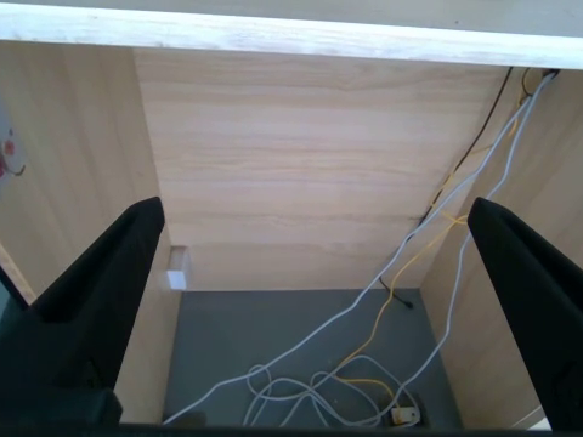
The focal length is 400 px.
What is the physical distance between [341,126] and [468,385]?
0.724m

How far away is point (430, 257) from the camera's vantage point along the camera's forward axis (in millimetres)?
1197

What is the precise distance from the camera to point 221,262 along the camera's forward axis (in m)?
1.161

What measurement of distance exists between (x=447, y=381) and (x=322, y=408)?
361 millimetres

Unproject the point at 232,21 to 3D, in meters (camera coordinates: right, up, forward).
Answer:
(-0.030, 0.101, 0.205)

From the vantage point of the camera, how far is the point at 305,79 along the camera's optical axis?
2.544 feet

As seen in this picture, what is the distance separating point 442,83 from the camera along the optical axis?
2.612ft

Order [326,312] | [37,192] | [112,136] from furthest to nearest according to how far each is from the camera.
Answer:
[326,312] → [112,136] → [37,192]

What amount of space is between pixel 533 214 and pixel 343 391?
64.0cm

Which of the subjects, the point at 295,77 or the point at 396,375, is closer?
the point at 295,77

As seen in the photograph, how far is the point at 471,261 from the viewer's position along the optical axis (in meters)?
1.003

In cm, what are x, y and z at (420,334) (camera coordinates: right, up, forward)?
(38.2, -34.4, 117.5)

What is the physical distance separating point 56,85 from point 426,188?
2.700 ft

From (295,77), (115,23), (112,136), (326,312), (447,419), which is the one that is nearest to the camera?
(115,23)

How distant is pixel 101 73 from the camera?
565mm

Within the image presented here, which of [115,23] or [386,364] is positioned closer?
[115,23]

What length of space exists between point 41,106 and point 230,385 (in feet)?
2.815

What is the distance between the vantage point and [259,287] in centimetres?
125.6

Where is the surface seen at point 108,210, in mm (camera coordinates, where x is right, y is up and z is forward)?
(-279, 12, 604)

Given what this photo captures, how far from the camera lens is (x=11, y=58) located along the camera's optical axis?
0.357 meters

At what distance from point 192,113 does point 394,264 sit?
2.399ft

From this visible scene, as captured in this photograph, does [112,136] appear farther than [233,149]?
No

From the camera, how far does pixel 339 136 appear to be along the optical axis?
0.874m
